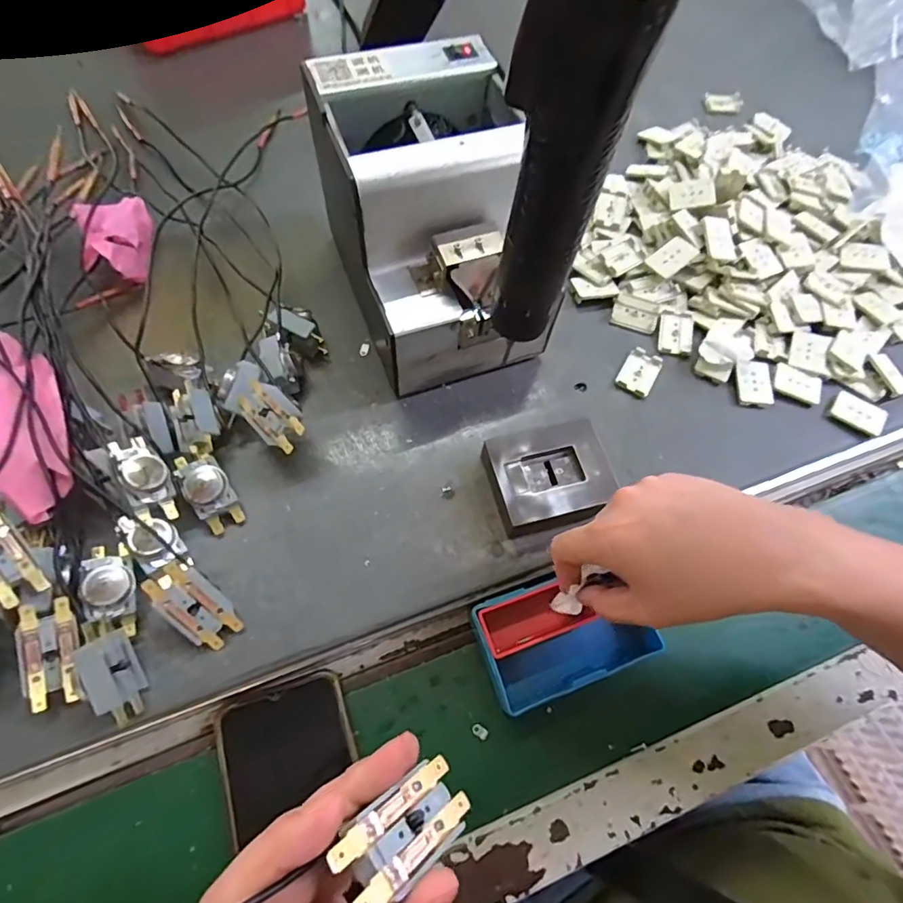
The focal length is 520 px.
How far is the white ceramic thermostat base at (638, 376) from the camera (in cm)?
42.2
